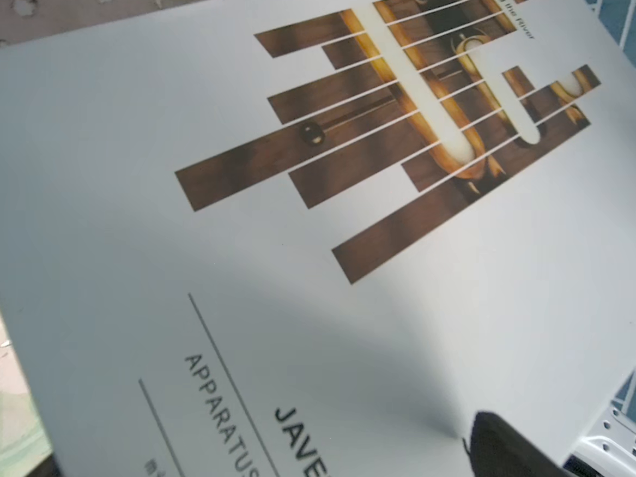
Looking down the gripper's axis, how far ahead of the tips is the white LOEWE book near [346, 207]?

3.5 centimeters.

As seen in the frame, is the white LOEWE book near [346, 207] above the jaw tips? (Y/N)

Y.

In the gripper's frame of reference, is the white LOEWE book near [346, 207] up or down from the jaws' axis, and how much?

Up by 4.2 centimeters.

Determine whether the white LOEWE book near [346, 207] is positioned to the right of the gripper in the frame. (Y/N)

Y.

